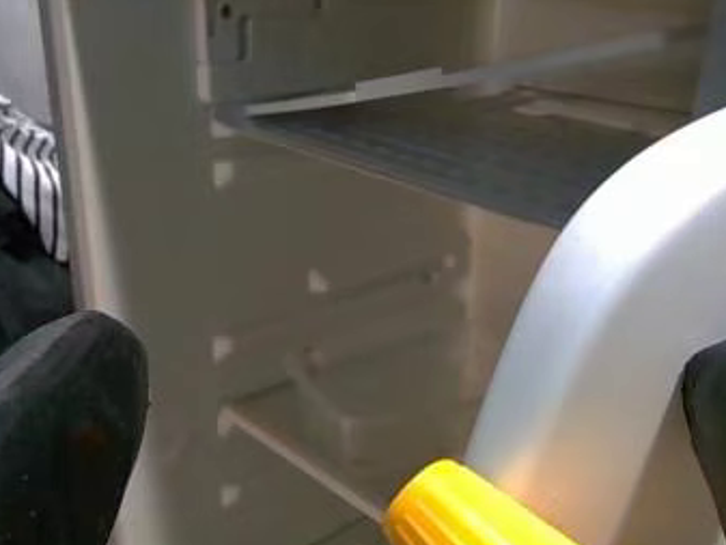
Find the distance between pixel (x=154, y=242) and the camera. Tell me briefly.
Measured from the camera, pixel (x=154, y=242) is 21.7in away.
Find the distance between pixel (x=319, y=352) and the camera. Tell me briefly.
Measured from the camera, pixel (x=319, y=352) is 25.8in away.
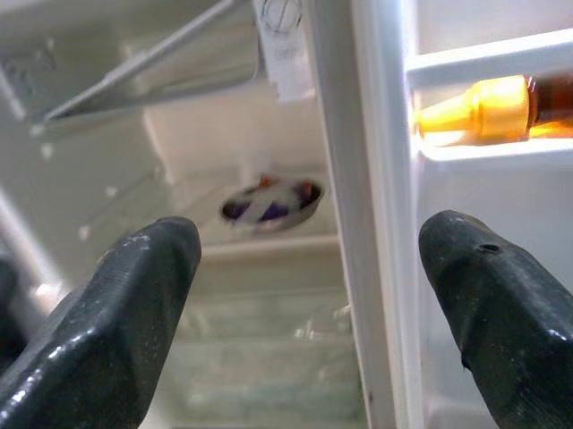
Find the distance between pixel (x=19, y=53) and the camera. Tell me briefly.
Measured from the camera, pixel (x=19, y=53) is 18.0in away.
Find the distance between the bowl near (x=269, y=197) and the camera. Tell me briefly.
Measured from the camera, the bowl near (x=269, y=197) is 20.9in away.
